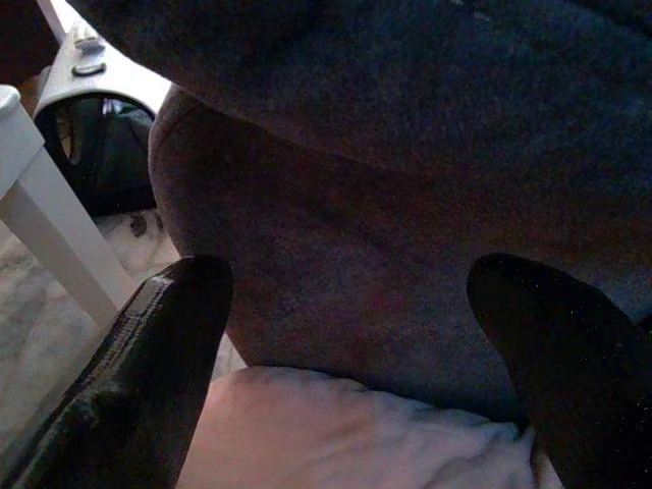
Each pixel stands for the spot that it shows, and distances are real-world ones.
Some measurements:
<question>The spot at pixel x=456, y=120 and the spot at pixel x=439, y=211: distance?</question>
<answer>approximately 6.5 centimeters</answer>
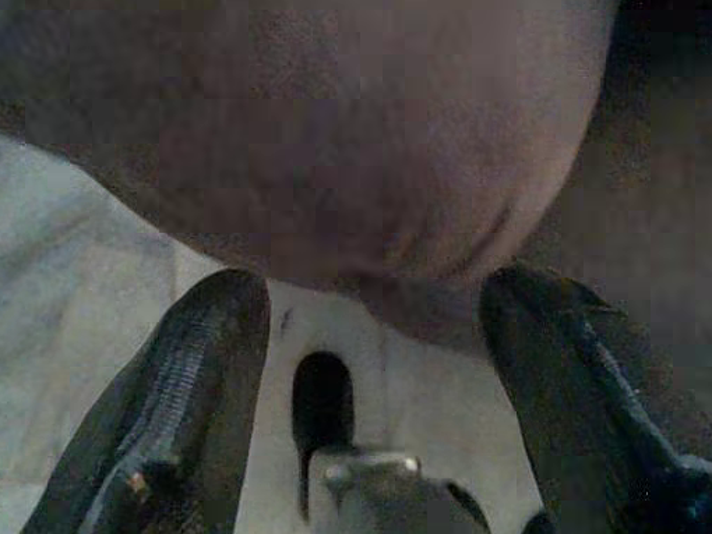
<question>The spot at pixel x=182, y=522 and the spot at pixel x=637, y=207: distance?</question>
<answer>approximately 26.3 centimeters</answer>
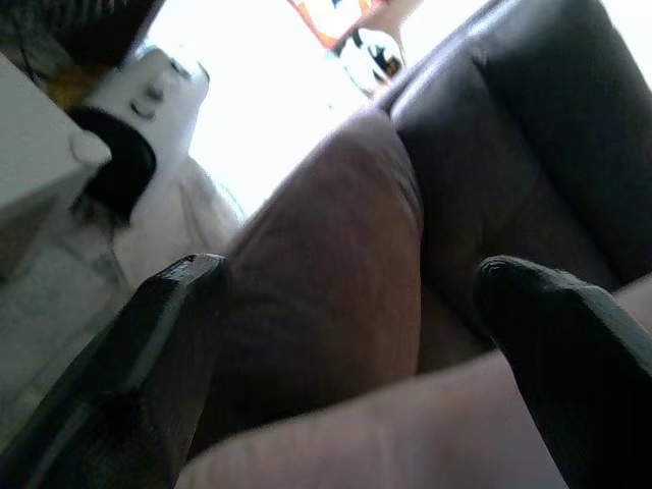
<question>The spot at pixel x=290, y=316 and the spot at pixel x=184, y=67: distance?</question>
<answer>approximately 82.8 centimeters</answer>
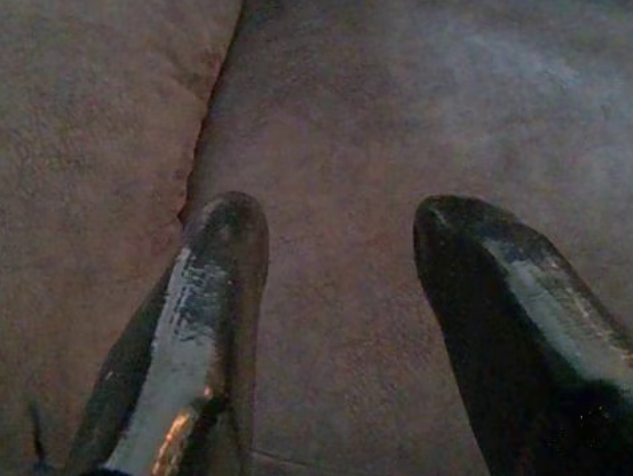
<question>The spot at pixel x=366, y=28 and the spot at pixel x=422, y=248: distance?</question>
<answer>approximately 38.4 centimeters</answer>
